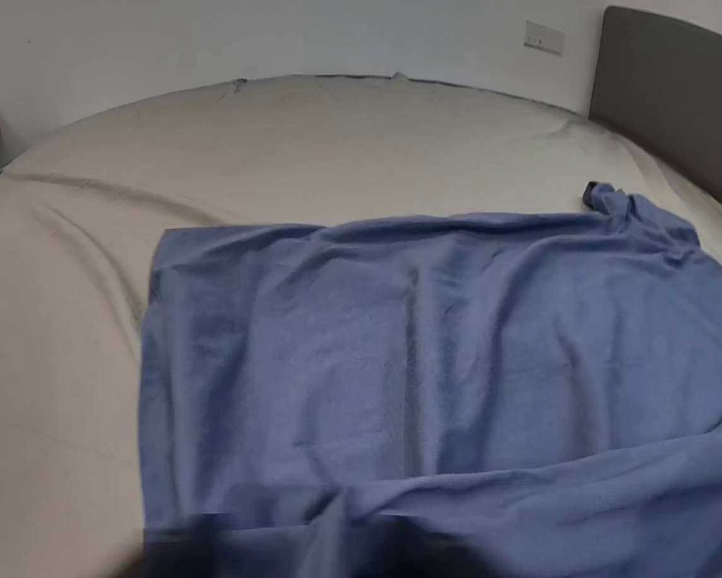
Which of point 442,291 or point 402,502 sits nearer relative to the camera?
point 402,502

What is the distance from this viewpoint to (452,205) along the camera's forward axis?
0.35m

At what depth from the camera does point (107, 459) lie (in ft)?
0.44

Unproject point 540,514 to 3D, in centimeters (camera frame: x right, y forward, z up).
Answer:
(8.9, 13.3, -9.8)

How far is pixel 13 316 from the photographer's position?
207 millimetres

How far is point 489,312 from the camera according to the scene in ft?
0.74

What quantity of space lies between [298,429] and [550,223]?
0.998 feet

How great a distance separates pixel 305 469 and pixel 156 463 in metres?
0.07

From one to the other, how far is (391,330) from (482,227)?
0.490 ft

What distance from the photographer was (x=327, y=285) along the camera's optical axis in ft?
0.78

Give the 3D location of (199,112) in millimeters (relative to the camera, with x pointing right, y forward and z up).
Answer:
(-332, 691, 405)

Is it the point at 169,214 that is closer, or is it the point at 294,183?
the point at 169,214

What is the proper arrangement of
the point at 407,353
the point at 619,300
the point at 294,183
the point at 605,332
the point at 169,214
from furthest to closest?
the point at 294,183
the point at 169,214
the point at 619,300
the point at 605,332
the point at 407,353

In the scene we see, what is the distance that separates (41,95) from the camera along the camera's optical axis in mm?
827

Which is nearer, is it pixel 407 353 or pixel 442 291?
pixel 407 353

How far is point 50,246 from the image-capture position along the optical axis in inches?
11.24

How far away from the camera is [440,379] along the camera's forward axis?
17.9 centimetres

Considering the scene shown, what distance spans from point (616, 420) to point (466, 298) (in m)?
0.12

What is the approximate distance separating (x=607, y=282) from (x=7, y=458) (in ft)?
1.52

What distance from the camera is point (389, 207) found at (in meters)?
0.34

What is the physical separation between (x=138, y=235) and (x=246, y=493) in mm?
264

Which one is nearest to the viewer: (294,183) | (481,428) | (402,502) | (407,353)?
(402,502)

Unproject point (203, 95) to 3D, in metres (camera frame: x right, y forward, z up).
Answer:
(-0.407, 0.865, 0.562)
